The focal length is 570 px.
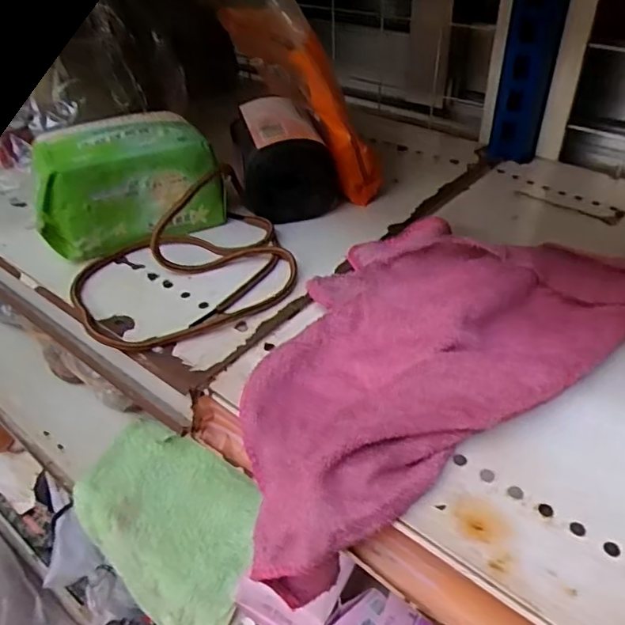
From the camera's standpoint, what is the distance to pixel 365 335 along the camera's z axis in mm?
284

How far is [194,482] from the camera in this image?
586mm

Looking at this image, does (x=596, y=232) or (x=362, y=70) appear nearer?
(x=596, y=232)

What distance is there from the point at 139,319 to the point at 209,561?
0.937 feet

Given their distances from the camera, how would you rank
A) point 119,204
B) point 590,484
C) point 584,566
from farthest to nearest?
point 119,204, point 590,484, point 584,566

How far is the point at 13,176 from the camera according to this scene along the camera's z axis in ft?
1.459

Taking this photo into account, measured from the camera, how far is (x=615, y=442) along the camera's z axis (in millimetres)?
243

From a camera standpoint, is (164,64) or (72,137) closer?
(72,137)

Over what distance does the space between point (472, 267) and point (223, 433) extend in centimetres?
15.6

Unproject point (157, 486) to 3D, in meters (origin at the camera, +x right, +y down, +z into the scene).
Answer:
(-0.158, 0.178, 0.578)

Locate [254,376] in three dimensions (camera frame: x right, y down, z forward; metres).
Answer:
(-0.028, 0.031, 0.268)

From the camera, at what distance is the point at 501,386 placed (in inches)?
9.85

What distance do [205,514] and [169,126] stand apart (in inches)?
14.38

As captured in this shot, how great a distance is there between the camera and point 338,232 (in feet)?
1.276

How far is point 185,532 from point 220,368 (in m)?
0.326

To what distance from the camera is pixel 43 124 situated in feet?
1.420

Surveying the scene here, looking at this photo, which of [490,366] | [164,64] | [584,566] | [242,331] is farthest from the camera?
[164,64]

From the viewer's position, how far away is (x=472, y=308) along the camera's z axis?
281mm

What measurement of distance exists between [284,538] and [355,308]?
0.118 metres

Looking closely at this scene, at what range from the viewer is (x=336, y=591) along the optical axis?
428mm

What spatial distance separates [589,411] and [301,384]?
0.131m

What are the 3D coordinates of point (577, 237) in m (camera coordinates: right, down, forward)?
(0.178, -0.050, 0.380)
